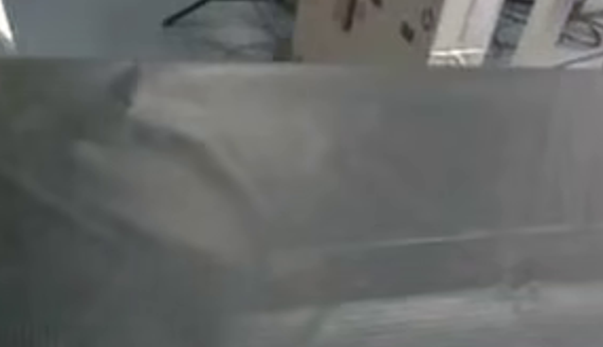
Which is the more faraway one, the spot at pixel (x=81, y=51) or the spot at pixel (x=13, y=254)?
It would be the spot at pixel (x=81, y=51).

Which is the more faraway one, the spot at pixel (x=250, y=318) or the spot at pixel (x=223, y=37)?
It would be the spot at pixel (x=223, y=37).

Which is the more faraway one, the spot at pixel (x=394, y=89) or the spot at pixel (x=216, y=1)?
It would be the spot at pixel (x=216, y=1).

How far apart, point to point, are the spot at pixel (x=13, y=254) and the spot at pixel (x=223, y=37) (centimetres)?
Around 205.6 cm, point to point.

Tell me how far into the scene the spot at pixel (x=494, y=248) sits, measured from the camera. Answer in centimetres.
About 31.3 cm from the camera.

